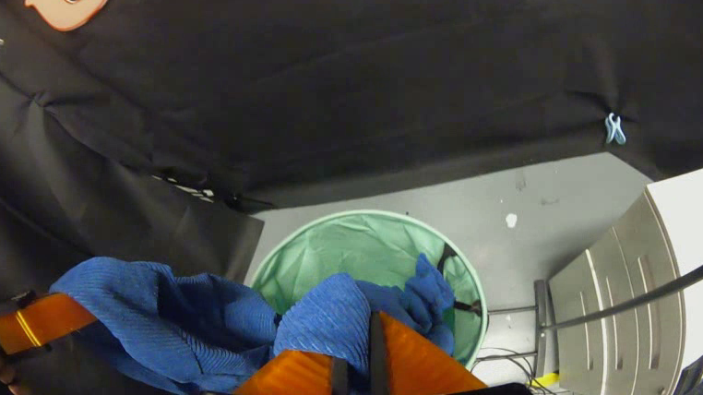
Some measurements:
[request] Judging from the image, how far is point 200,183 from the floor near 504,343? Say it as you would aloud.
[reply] forty-five inches
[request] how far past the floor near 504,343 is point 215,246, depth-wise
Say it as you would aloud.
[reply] fourteen inches
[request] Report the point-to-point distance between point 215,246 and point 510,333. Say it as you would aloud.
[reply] forty-two inches
